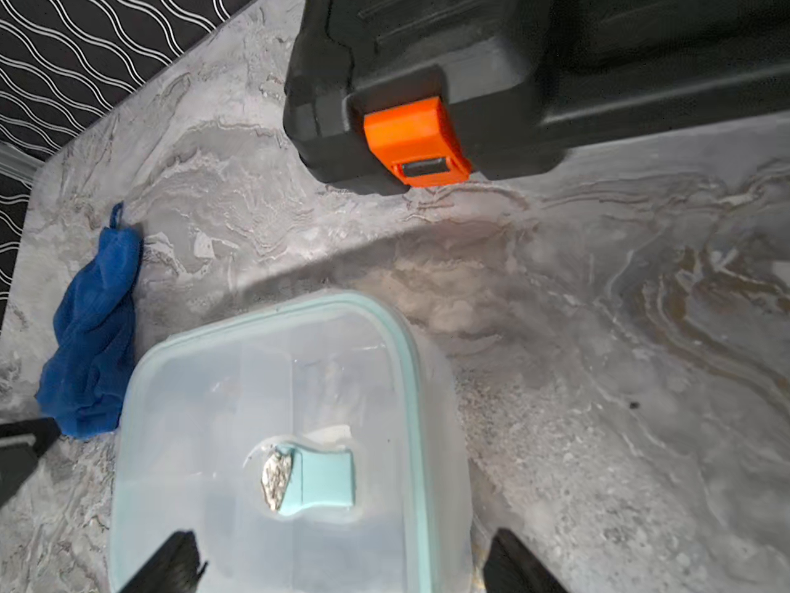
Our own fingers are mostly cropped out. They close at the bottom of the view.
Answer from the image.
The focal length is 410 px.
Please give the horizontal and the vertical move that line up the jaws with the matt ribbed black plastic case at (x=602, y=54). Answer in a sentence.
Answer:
Shift it 10.0 centimeters right and 10.3 centimeters up.
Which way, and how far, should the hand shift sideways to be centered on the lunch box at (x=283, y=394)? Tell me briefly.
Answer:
Estimate: 3.0 centimeters left.
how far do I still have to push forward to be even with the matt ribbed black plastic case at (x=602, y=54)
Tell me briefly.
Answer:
About 12.9 centimeters along the axis.
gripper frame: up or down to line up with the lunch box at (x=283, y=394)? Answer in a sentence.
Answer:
Shift down.
